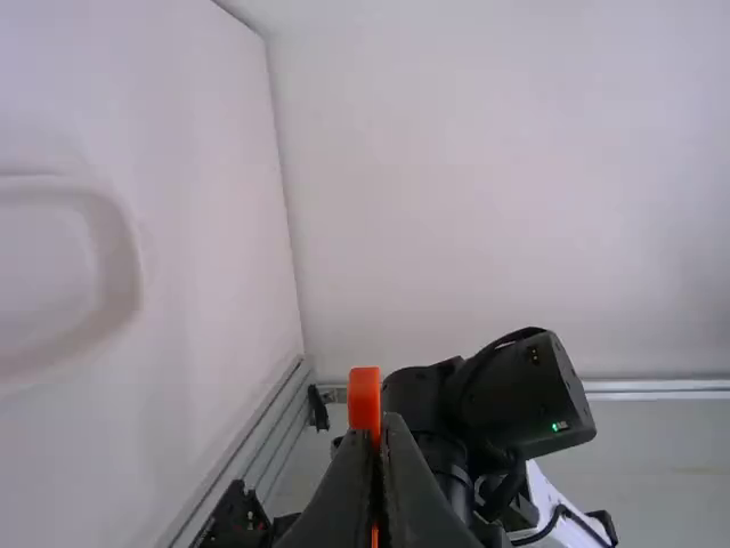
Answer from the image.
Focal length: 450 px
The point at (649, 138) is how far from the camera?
About 88 centimeters.
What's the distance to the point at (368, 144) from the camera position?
About 95 centimeters.
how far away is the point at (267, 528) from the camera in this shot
About 57 centimeters.
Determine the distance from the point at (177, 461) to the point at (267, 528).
About 14 centimeters.
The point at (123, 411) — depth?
About 46 centimeters.
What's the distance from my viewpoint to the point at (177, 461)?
About 54 centimeters.
